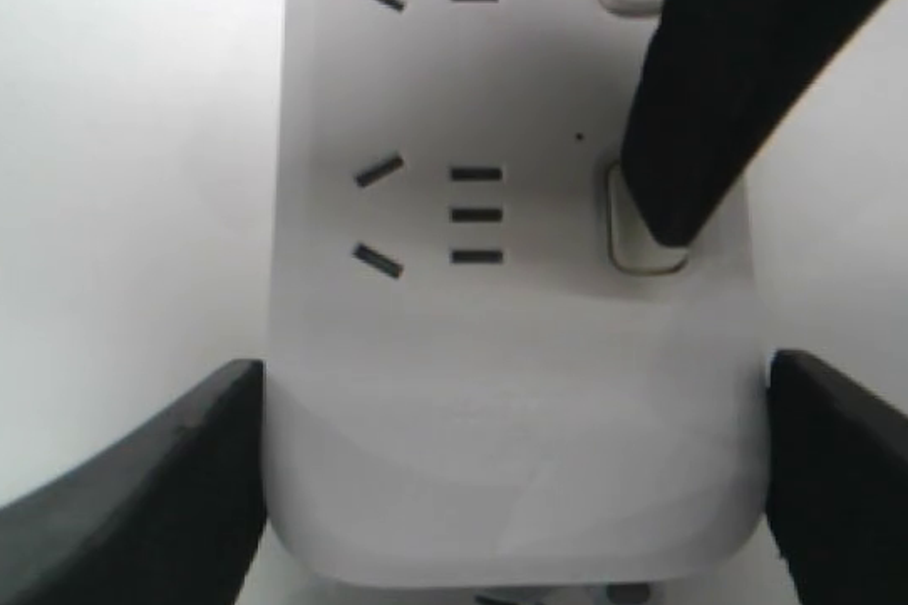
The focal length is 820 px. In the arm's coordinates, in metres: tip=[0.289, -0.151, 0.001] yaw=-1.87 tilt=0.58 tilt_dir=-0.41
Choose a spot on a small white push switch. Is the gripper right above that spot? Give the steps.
Small white push switch: pixel (630, 262)
Spot straight below the gripper: (521, 449)
Offset right in the image ~ 0.013 m
Offset up in the image ~ 0.025 m
Image right, in the arm's axes = (cos(yaw), sin(yaw)) = (cos(-1.87), sin(-1.87)) = (-0.295, -0.956)
Image up, in the arm's axes = (-sin(yaw), cos(yaw)) = (0.956, -0.295)
Move = offset right * image right + offset up * image up = 0.013 * (-0.295, -0.956) + 0.025 * (0.956, -0.295) = (0.020, -0.020) m
New position = tip + move = (0.289, -0.151) + (0.020, -0.020) = (0.309, -0.171) m
Length of the move = sqrt(0.020**2 + (-0.020)**2) = 0.028 m
Lined up (within 0.02 m)? 0.028 >= 0.02, so no
